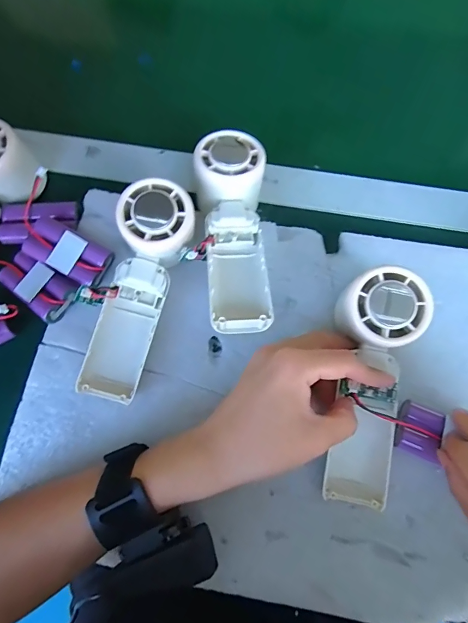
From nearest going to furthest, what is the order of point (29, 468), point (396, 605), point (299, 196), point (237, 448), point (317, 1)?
point (237, 448) → point (396, 605) → point (29, 468) → point (299, 196) → point (317, 1)

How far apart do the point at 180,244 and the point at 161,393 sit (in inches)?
4.54

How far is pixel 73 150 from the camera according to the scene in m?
0.372

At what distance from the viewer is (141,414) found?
297 mm

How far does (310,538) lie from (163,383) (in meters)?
0.152

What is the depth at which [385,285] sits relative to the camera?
0.265m

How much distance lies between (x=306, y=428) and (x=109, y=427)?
0.489 ft

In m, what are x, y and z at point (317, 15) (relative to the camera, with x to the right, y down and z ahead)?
(0.249, -0.880, 1.161)

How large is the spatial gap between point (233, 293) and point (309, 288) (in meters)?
0.072

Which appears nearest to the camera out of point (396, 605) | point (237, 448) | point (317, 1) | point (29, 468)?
point (237, 448)

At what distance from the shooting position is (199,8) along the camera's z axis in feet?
3.456

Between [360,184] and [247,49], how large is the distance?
107.5cm

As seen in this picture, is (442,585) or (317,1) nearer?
(442,585)

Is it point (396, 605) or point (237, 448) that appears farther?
point (396, 605)

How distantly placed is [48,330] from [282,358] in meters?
0.196

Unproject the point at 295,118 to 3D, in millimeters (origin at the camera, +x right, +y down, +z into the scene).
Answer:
(214, -672, 1361)

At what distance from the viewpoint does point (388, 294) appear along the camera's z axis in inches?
10.34

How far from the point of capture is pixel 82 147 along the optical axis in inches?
14.71

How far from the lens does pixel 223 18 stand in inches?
43.52

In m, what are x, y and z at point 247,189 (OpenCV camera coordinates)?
(0.011, -0.097, 0.310)

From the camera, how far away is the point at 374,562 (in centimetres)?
26.6

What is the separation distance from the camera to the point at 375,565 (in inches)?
10.47
